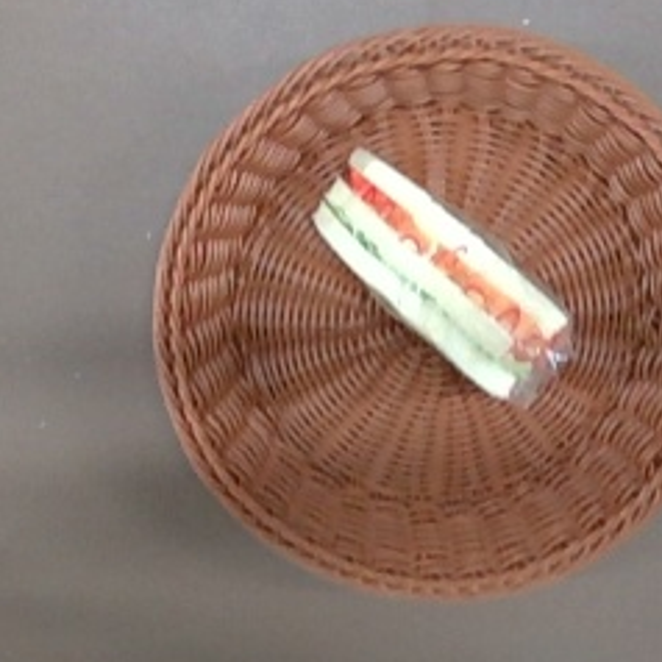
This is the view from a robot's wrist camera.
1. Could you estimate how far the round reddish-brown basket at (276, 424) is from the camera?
around 59.8cm
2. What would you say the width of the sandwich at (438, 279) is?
around 5.4cm
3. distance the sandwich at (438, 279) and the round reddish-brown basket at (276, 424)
around 14.8cm
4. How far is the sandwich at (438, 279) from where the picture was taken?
around 49.8cm
